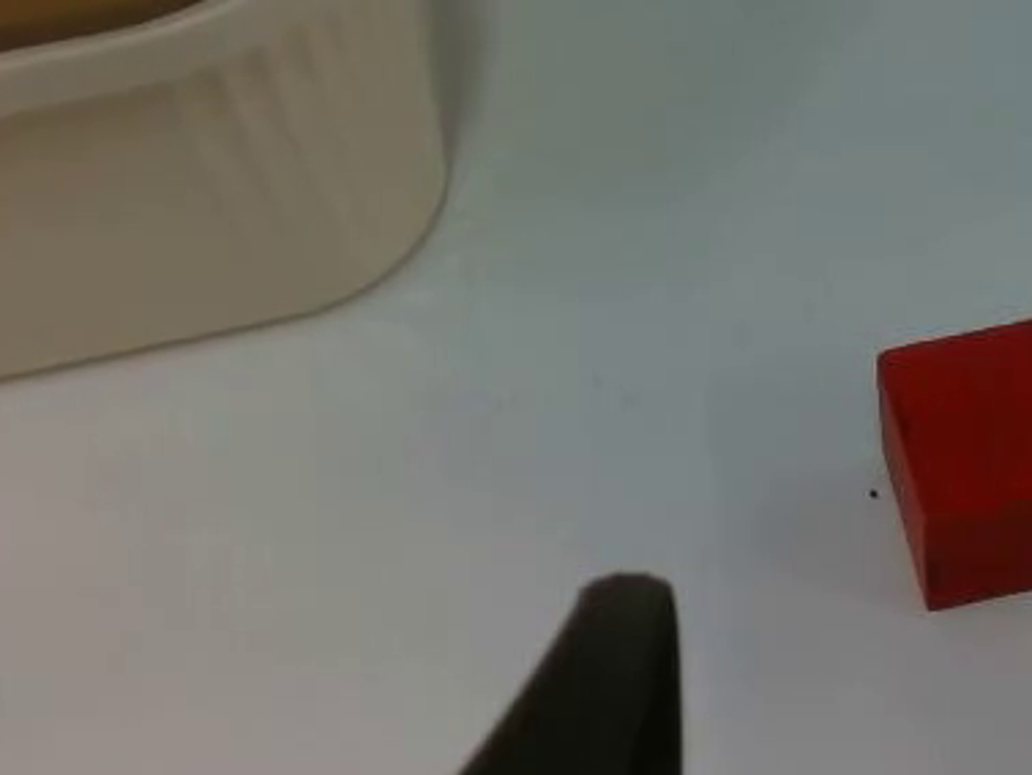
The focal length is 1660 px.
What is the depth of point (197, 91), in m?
0.42
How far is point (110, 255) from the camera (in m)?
0.46
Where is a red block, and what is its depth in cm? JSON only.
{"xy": [1006, 468], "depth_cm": 39.5}
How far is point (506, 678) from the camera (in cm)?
42.6
